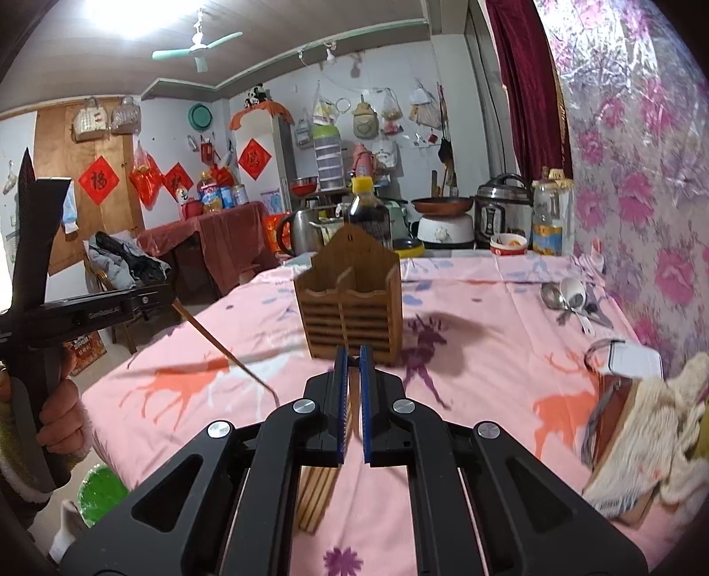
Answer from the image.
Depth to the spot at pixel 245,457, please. About 6.0 centimetres.
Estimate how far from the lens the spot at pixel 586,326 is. Roughly 34.7 centimetres.
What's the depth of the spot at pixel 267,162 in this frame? Maybe 240.3 centimetres.
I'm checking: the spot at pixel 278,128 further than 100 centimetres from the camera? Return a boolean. true
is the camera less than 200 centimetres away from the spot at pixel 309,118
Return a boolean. false
